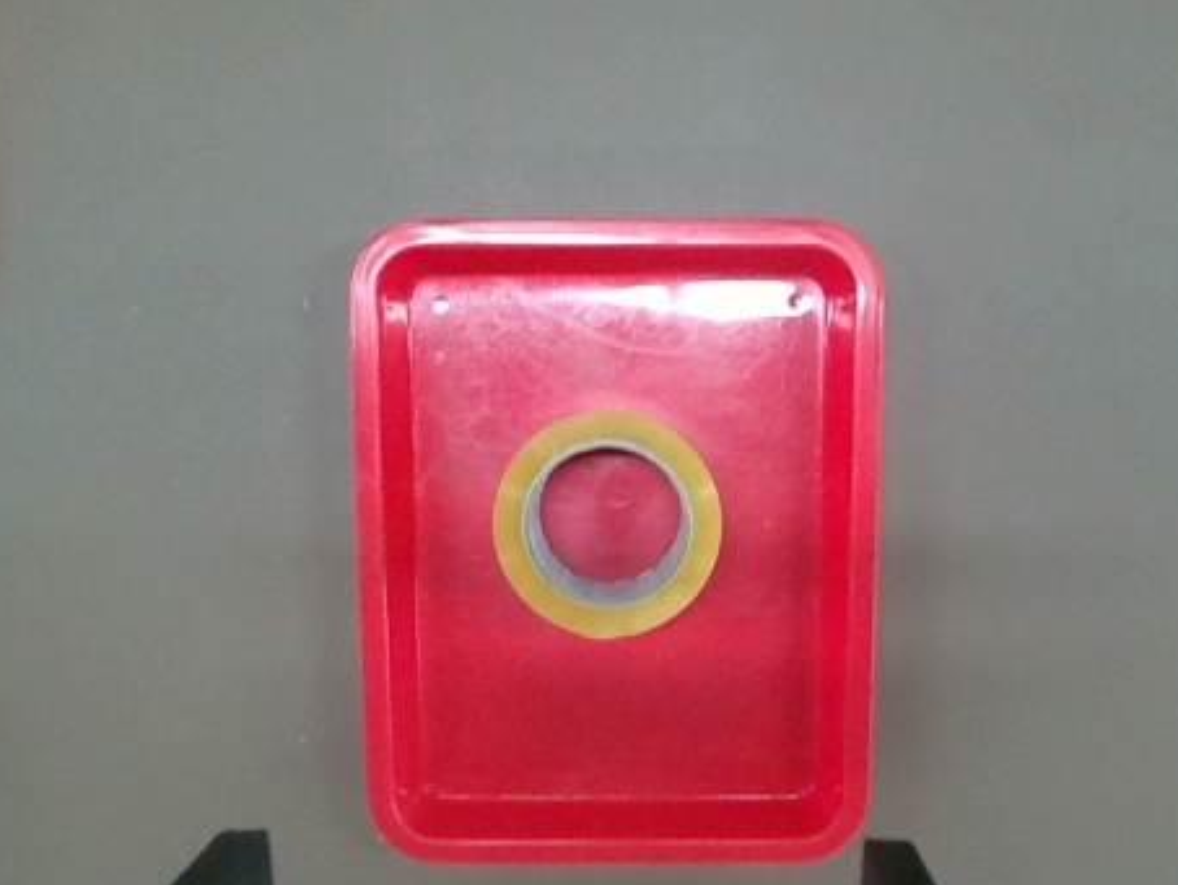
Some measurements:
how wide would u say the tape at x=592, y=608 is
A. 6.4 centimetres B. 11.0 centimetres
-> B. 11.0 centimetres
